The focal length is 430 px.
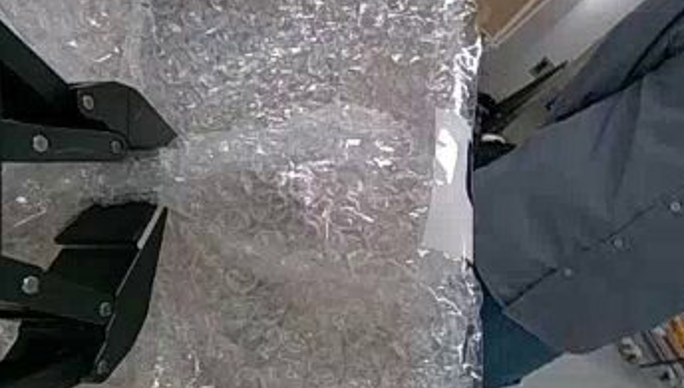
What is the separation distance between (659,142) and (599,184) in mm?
94

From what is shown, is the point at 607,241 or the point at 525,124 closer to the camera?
the point at 607,241

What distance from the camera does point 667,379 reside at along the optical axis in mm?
3822

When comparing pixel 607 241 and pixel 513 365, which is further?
pixel 513 365

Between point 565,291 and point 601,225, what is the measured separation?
0.117 metres

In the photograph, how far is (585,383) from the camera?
8.873 feet

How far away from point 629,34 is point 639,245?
33.6 cm

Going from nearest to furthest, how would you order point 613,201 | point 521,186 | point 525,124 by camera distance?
point 613,201 < point 521,186 < point 525,124

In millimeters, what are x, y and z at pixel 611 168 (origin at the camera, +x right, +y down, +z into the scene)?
(396, -38, 612)

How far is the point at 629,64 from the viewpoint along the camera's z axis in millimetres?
667

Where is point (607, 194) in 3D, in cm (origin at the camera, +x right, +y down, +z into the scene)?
(38.6, 0.0, 60.6)

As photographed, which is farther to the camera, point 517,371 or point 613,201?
point 517,371

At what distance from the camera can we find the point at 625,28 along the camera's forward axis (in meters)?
0.664

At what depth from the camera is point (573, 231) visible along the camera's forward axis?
632 mm

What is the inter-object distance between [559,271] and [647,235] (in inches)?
5.07

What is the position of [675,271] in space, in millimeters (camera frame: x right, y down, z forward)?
(481, 112, 598)

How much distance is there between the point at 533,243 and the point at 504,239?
48 mm

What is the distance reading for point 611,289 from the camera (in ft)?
2.072

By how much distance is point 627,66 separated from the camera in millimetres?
671

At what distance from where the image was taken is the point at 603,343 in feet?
2.341

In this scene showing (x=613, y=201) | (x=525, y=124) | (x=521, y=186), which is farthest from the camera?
(x=525, y=124)

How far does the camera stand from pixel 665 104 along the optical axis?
1.920 ft

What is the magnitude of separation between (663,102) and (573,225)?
0.706ft
